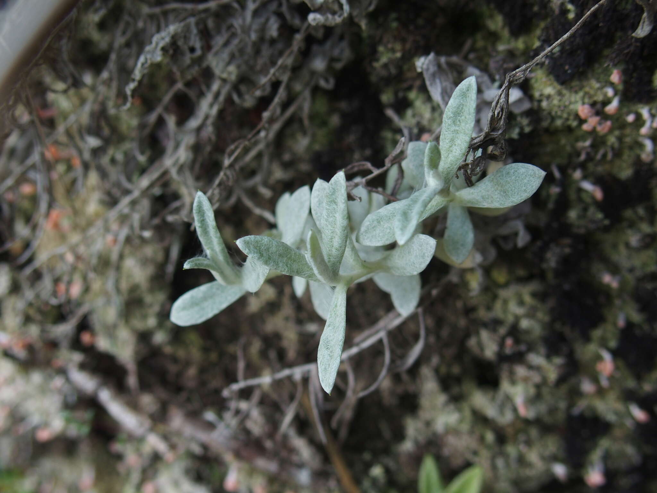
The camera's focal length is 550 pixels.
Which of the two, pixel (318, 50) or the silvery woolly leaf at pixel (333, 339), is further from the camera? Answer in JSON. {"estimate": "pixel (318, 50)"}
Find the distance between pixel (438, 177) and the camera. Answer in centimetres. Answer in JSON. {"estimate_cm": 8.3}
How far is the small green seedling at pixel (360, 235) from where the picture was taken (centimetres)? Answer in JSON. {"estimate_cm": 8.8}
What's the depth to pixel (539, 253) (centimetres)? Answer in JSON. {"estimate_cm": 12.2}
depth from camera for pixel (265, 53)
Answer in centimetres. Answer in JSON. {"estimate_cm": 11.3}
Please compute the straight-line distance between the silvery woolly leaf at pixel (333, 339) and the small green seedling at pixel (360, 235). Answer in centimetres. Answer in JSON. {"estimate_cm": 1.7}
